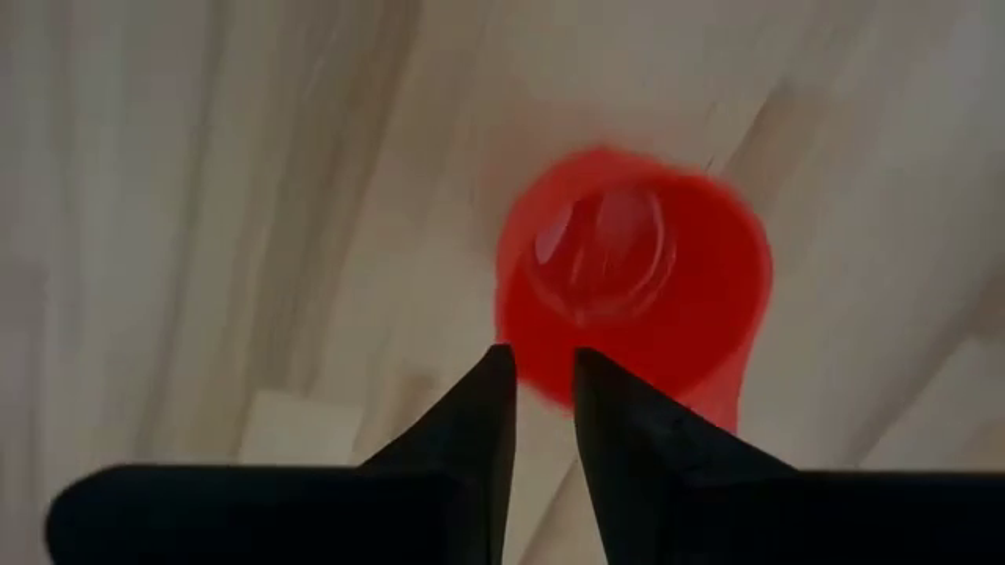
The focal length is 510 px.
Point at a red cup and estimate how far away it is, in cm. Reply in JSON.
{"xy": [633, 259], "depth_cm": 17.3}
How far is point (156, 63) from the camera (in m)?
0.138
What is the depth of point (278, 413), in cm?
19.3
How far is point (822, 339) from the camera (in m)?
0.206
